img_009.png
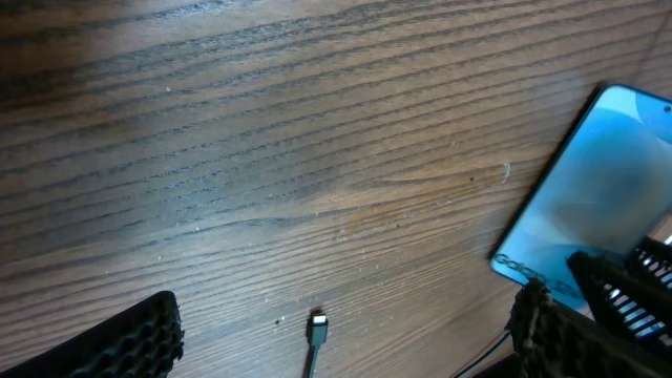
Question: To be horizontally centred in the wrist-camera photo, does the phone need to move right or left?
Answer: Left

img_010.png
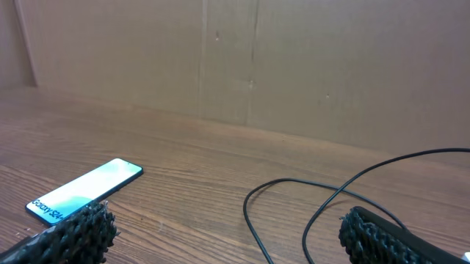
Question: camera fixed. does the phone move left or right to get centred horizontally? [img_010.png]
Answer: Right

